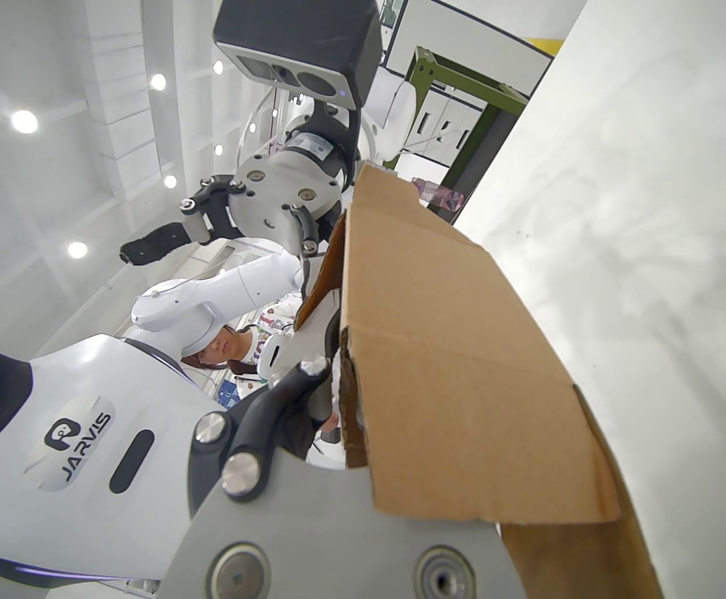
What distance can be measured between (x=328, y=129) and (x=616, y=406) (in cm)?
30.3

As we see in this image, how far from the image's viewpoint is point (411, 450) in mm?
52

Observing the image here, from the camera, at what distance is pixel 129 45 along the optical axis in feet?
10.43

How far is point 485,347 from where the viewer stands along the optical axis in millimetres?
76

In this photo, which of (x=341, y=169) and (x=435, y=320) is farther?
(x=341, y=169)

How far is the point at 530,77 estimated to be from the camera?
1024 mm

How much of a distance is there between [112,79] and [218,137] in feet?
6.46

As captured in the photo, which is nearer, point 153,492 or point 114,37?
point 153,492

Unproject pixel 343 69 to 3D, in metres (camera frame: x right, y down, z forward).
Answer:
(-0.006, -0.078, 0.098)

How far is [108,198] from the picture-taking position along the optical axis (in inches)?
148.45

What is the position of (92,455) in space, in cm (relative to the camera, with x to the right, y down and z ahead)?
(-28.7, 19.3, 25.6)

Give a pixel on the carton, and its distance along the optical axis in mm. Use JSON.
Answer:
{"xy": [443, 362], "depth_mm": 68}

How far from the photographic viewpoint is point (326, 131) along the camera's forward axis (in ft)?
0.65

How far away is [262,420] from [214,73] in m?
6.01

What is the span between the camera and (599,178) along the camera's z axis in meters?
0.25

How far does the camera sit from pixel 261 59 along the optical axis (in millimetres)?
108

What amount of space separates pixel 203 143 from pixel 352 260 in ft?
19.71

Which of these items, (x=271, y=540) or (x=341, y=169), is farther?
(x=341, y=169)
